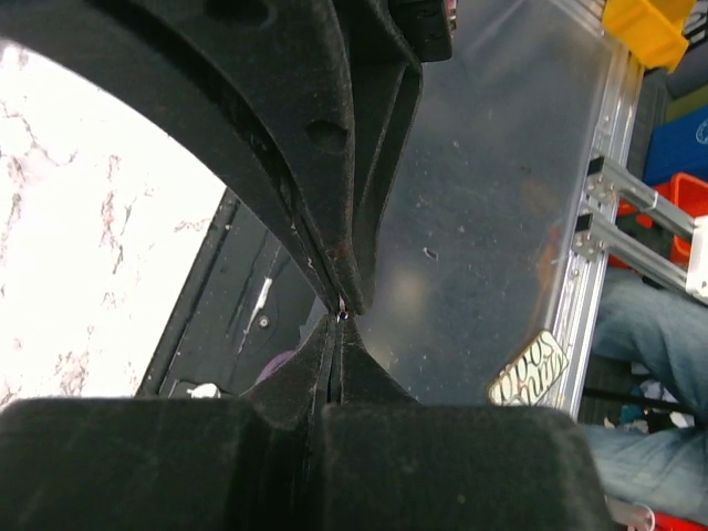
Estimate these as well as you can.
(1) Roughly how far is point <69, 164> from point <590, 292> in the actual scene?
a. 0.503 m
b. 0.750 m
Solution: b. 0.750 m
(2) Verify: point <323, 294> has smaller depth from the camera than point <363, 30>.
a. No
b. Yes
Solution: a. No
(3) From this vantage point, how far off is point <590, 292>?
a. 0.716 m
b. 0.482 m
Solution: a. 0.716 m
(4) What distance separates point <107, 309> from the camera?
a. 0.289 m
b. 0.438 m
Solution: b. 0.438 m
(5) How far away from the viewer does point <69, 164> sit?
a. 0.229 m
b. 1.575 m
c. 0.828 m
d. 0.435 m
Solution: d. 0.435 m
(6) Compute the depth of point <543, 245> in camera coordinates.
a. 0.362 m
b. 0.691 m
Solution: b. 0.691 m
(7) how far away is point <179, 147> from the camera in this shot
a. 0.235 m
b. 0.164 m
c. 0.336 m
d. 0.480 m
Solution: d. 0.480 m
